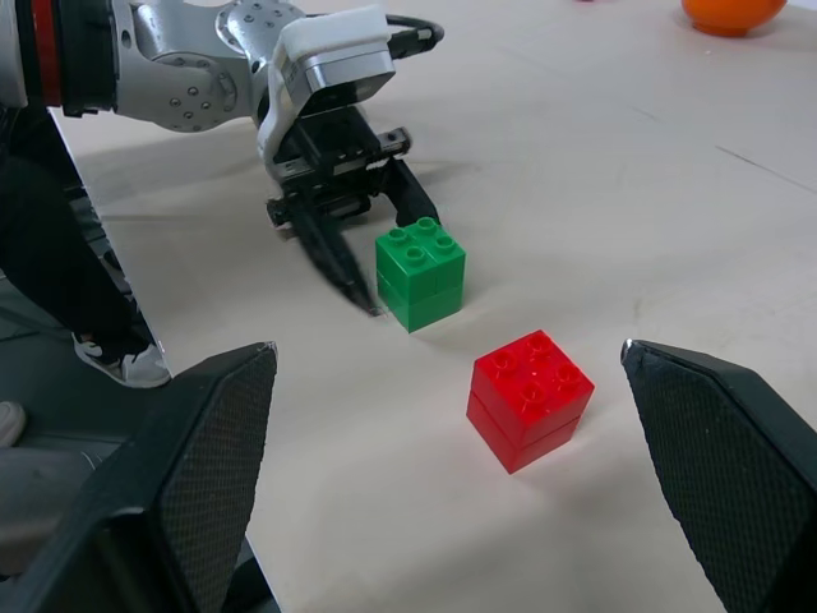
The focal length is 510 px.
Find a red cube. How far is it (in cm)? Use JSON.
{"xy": [531, 397], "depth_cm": 17.0}
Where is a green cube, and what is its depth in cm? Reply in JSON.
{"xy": [421, 275], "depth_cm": 22.0}
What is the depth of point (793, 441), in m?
0.063
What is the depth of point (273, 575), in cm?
16.3
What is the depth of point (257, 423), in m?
0.087
